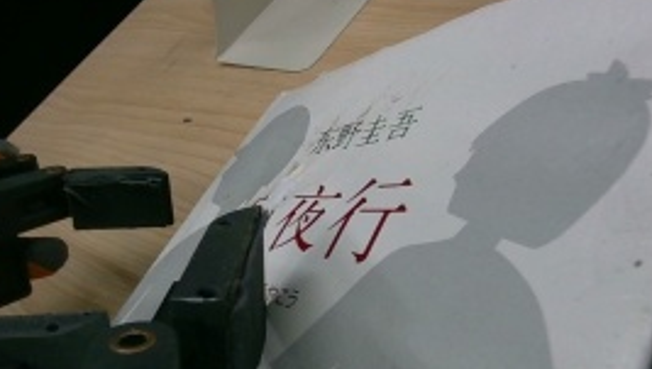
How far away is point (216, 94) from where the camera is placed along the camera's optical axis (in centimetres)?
31.7

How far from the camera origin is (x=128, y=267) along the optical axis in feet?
0.813

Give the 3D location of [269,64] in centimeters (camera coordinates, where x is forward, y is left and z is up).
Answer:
(30.3, 3.2, 6.7)

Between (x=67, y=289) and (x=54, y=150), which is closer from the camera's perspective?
(x=67, y=289)

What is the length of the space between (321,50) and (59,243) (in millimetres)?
160

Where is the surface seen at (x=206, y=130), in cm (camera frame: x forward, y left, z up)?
(29.3, 6.6, 2.9)

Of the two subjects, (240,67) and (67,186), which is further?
(240,67)

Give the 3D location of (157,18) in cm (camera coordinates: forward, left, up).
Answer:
(46.6, 14.6, 14.3)

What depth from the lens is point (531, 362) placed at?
0.062 m

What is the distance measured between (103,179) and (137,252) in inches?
2.33

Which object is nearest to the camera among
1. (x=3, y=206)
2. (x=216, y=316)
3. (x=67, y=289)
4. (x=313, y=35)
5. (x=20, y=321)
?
(x=216, y=316)

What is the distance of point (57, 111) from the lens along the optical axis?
44.1 cm

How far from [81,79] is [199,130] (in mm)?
225

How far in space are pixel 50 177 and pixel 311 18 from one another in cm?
17.6

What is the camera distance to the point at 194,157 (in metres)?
0.281

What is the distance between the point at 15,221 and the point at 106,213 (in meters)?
0.032

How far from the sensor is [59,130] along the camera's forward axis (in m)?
0.409

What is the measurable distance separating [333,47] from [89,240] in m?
0.165

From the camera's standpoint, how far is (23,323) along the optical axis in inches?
4.68

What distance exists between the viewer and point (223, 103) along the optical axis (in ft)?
0.995

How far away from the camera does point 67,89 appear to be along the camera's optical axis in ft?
1.519

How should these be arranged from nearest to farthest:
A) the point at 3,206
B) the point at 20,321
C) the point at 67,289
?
the point at 20,321, the point at 3,206, the point at 67,289
